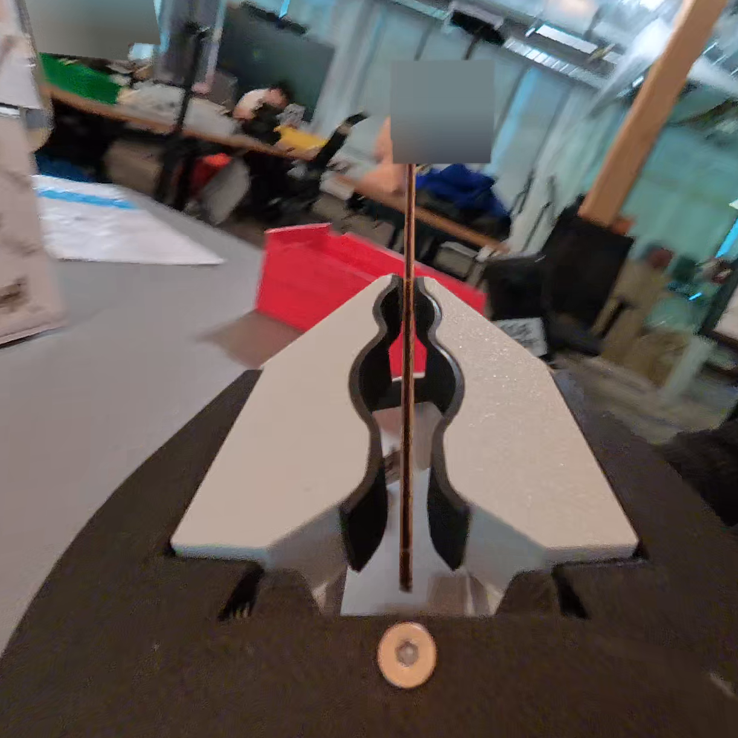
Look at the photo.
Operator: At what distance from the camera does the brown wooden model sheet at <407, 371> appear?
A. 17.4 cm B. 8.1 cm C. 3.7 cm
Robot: A
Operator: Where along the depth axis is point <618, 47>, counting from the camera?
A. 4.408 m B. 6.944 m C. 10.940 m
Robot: A
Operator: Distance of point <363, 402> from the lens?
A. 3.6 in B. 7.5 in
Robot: A
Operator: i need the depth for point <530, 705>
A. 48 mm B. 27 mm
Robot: A
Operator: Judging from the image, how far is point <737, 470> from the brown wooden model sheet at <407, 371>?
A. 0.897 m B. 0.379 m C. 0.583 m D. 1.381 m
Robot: B
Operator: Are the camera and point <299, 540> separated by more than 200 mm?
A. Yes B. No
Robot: B
